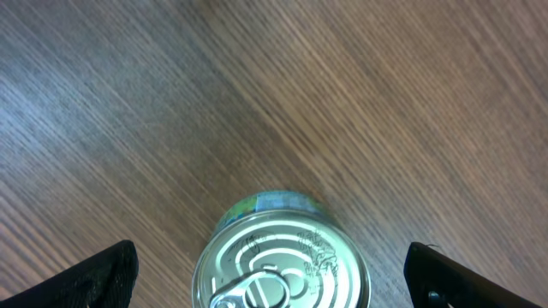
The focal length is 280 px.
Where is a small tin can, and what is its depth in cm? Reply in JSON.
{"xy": [280, 261], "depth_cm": 11.4}
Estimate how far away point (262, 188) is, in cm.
14.3
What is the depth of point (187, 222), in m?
0.14
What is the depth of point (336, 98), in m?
0.14
